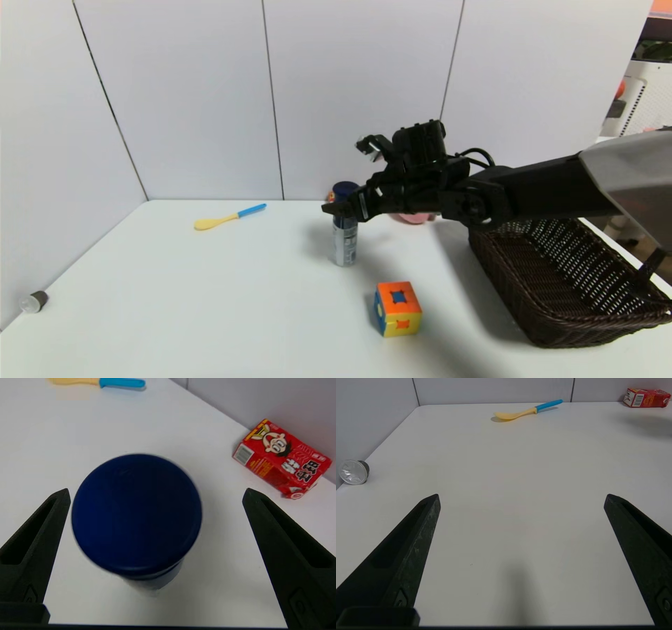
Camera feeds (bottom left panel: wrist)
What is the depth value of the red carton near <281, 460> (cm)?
That's 26.3 cm.
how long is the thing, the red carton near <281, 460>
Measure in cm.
I make the red carton near <281, 460> about 9.4 cm.
